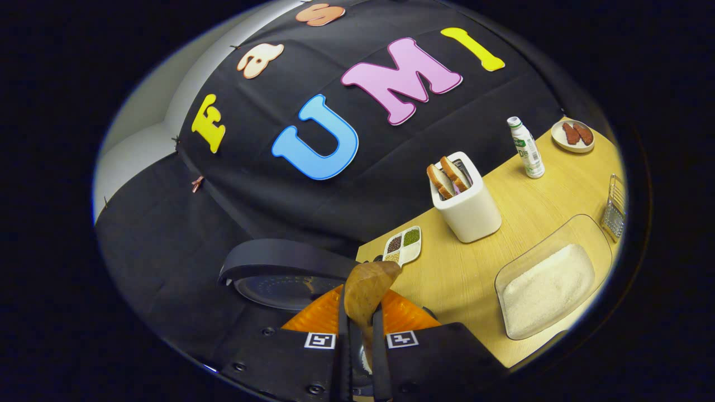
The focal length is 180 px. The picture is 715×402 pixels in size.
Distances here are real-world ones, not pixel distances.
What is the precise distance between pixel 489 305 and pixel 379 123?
26.29 inches

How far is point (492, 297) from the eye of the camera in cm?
23.5

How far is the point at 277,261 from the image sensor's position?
129 millimetres

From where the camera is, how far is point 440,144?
56.9cm

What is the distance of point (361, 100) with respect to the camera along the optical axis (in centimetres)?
52.1

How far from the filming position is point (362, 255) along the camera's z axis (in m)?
0.723

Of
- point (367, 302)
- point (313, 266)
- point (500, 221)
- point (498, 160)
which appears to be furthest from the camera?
point (498, 160)

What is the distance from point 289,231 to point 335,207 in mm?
338

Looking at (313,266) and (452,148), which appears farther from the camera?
(452,148)

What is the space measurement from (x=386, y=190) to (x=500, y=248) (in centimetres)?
48.2

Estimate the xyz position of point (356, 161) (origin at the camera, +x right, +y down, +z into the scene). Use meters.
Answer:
(-0.013, -0.190, 0.650)

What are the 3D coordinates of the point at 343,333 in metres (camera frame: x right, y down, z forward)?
(-0.008, 0.072, 0.067)

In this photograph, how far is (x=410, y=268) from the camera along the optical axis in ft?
1.602

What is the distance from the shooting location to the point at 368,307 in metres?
0.089

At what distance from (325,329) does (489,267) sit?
0.389m

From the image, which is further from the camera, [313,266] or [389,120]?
[389,120]

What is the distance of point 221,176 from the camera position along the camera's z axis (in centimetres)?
77.3
